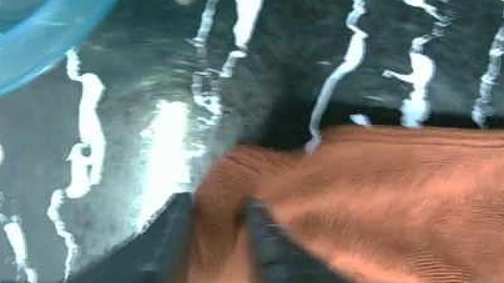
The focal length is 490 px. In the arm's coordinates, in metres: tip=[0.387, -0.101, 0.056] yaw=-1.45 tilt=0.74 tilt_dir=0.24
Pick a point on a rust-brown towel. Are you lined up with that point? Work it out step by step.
Rust-brown towel: pixel (428, 210)
Where the gripper would land if it went straight down: (230, 182)
Offset right in the picture ≈ 0.077 m
Offset up in the picture ≈ -0.008 m
Picture right, in the arm's axes = (cos(yaw), sin(yaw)) = (cos(-1.45), sin(-1.45)) = (0.121, -0.993)
Picture up, in the arm's axes = (-sin(yaw), cos(yaw)) = (0.993, 0.121)
Move = offset right × picture right + offset up × picture up = 0.077 × (0.121, -0.993) + (-0.008) × (0.993, 0.121) = (0.001, -0.077) m
New position = tip + move = (0.387, -0.101) + (0.001, -0.077) = (0.388, -0.178) m
Length of the move = √(0.001² + (-0.077)²) = 0.077 m
Lined up (within 0.02 m)? 0.077 ≥ 0.02, so no
